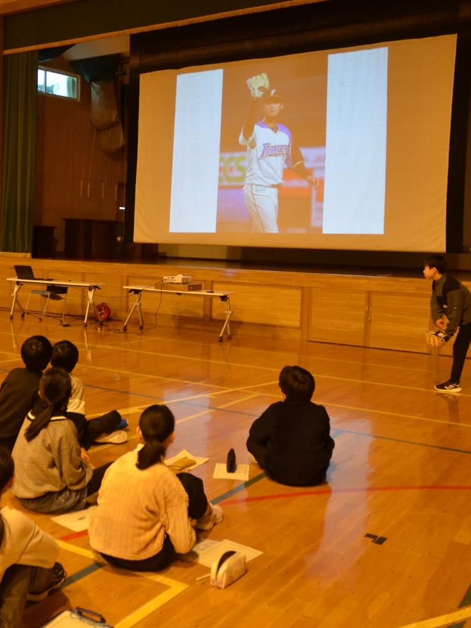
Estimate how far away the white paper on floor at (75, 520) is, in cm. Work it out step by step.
Opposite edges: (51, 518), (94, 507)
Physical span ~ 21.4 cm
Span in the image = sqrt((94 - 51)**2 + (518 - 507)**2) = 44 px
Focal length ~ 740 px
Distance = focal length * physical span / span in the image = 740 * 21.4 / 44 = 359.9 cm
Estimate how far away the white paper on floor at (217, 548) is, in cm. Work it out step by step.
Opposite edges: (191, 553), (263, 553)
Physical span ~ 31.4 cm
Span in the image = 263 - 191 = 72 px
Distance = focal length * physical span / span in the image = 740 * 31.4 / 72 = 322.7 cm
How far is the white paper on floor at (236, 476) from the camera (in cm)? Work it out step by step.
Opposite edges: (213, 471), (249, 472)
Physical span ~ 21.0 cm
Span in the image = sqrt((249 - 213)**2 + (472 - 471)**2) = 36 px
Distance = focal length * physical span / span in the image = 740 * 21.0 / 36 = 431.7 cm
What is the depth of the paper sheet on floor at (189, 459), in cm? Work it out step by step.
Opposite edges: (165, 462), (208, 459)
Physical span ~ 26.5 cm
Span in the image = sqrt((208 - 165)**2 + (462 - 459)**2) = 43 px
Distance = focal length * physical span / span in the image = 740 * 26.5 / 43 = 456.0 cm
